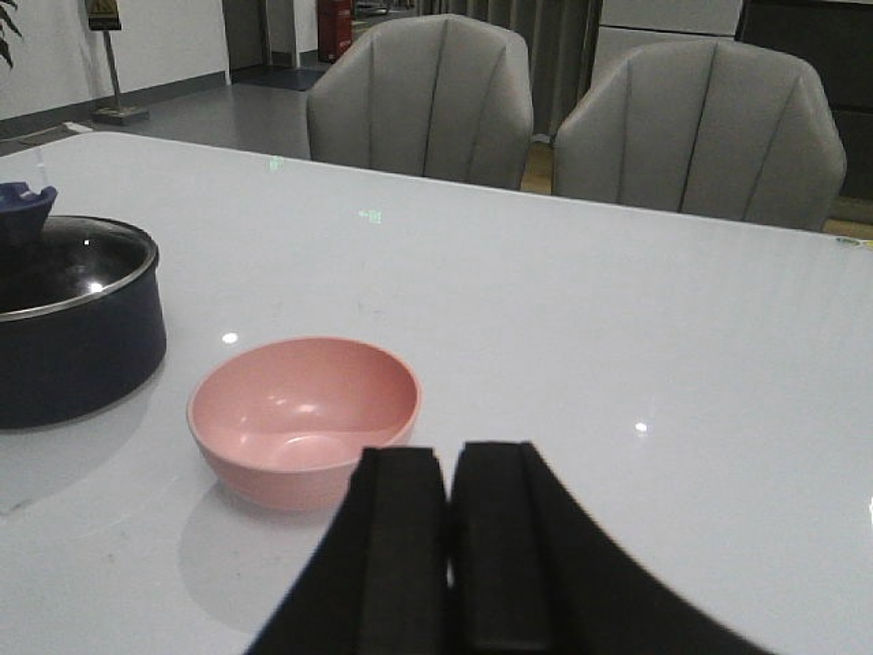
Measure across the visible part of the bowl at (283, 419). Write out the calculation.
True size ≈ 13.1 cm
Edge pixels: (223, 482), (377, 347)
Size in pixels = √((377 − 223)² + (482 − 347)²) = 205 px
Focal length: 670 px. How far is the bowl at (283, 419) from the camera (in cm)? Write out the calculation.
Depth = focal length × true size ÷ size in pixels = 670 × 13.1 ÷ 205 = 42.8 cm
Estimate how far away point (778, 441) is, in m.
0.469
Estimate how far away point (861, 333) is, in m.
0.604
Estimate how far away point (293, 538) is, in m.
0.379
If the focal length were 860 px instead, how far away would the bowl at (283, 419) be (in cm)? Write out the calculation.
Depth = focal length × true size ÷ size in pixels = 860 × 13.1 ÷ 205 = 55.0 cm
